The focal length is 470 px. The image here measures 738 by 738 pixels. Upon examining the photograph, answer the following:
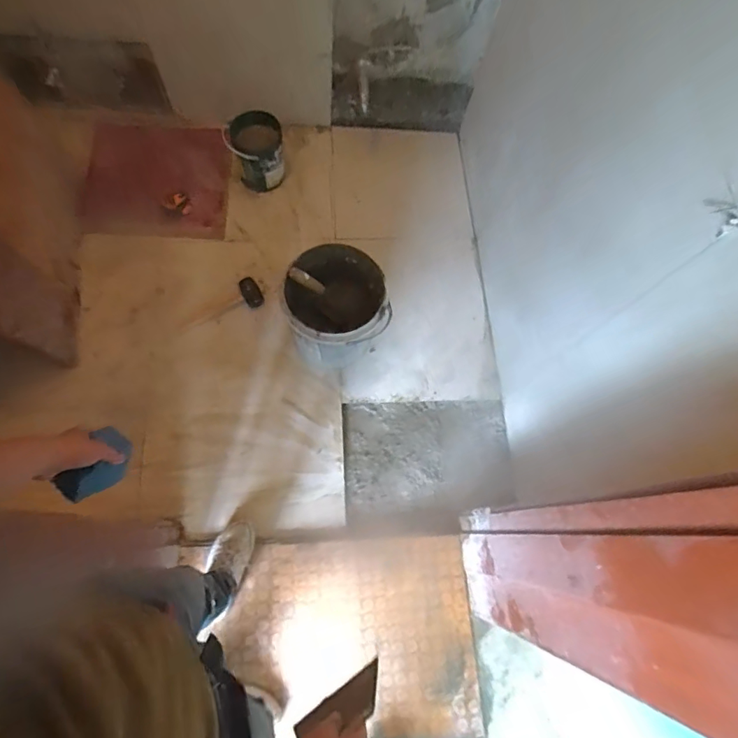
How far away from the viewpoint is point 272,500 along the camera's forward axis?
1349 millimetres

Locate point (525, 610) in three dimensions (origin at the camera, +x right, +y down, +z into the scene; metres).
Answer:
(0.300, 0.470, 0.932)

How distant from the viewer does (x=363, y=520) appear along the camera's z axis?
4.617 ft

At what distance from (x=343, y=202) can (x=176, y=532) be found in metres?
1.254

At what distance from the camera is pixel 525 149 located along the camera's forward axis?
1476mm

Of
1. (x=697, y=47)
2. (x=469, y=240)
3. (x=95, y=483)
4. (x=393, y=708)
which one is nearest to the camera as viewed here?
(x=95, y=483)

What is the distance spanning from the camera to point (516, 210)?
1523 millimetres

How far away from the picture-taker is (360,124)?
5.913 ft

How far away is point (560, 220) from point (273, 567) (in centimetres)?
126.8

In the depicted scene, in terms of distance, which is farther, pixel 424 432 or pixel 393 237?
pixel 393 237

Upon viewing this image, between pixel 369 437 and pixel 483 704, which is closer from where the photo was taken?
pixel 483 704

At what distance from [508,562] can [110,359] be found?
48.82 inches

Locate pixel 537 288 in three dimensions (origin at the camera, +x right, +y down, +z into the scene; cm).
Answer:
(50.6, -24.3, 147.0)

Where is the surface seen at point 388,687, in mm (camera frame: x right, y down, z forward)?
(45, 798, 1173)

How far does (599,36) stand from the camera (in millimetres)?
1148

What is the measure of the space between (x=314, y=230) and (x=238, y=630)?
4.080 ft

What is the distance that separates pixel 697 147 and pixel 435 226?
0.772 m

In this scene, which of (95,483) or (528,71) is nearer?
(95,483)

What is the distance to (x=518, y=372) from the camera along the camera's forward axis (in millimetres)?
1521

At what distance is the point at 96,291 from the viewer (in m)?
1.478

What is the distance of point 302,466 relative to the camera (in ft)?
4.548

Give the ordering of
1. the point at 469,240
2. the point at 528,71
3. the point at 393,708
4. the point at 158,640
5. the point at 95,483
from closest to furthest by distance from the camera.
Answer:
the point at 158,640
the point at 95,483
the point at 393,708
the point at 528,71
the point at 469,240

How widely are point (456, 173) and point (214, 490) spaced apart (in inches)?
54.44
